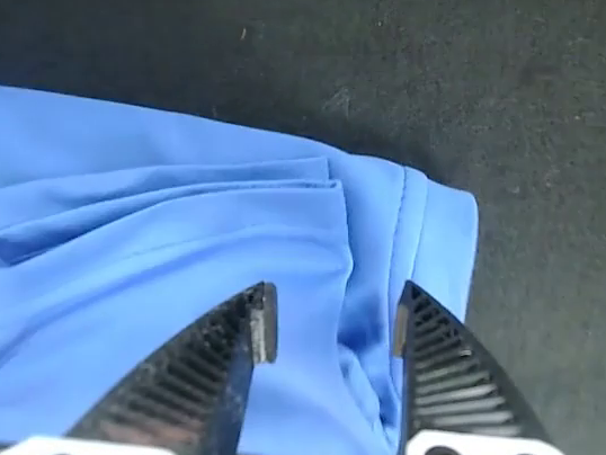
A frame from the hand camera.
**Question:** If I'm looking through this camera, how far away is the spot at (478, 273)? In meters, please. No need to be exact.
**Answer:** 0.18 m, roughly.

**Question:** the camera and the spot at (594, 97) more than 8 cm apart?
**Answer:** yes

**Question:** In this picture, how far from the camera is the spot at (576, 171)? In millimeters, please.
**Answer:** It's about 172 mm away.

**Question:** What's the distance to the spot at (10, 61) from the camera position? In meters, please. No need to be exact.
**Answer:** That's 0.16 m.

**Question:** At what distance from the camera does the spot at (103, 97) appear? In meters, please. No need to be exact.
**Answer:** I'd say 0.16 m.

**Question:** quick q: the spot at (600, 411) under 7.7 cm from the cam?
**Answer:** no

